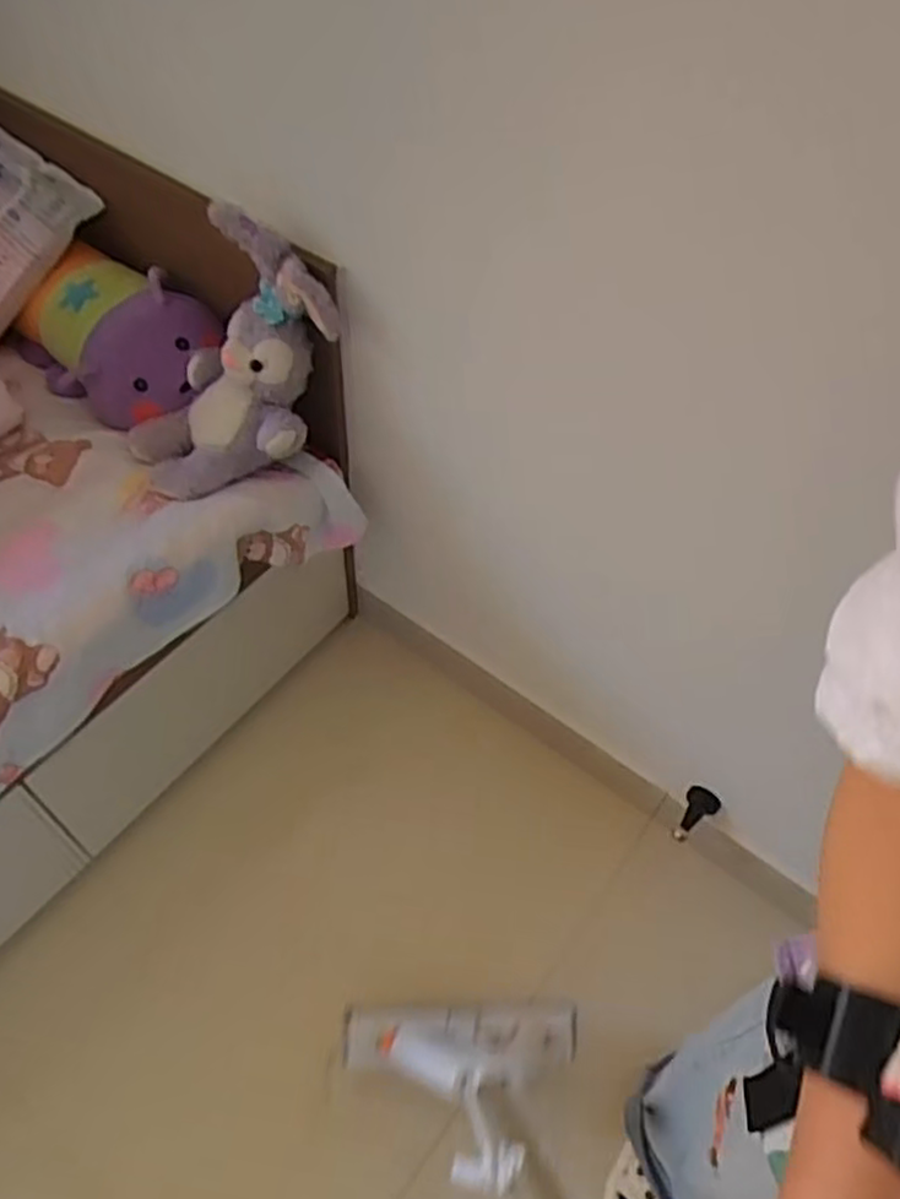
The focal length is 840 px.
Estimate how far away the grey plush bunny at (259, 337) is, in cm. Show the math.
Endpoints: (276, 232), (181, 501)
Real span ≈ 32.4 cm
Span in the image = √((276 − 181)² + (501 − 232)²) = 285 px
Depth = focal length × real span ÷ span in the image = 840 × 32.4 ÷ 285 = 95.5 cm
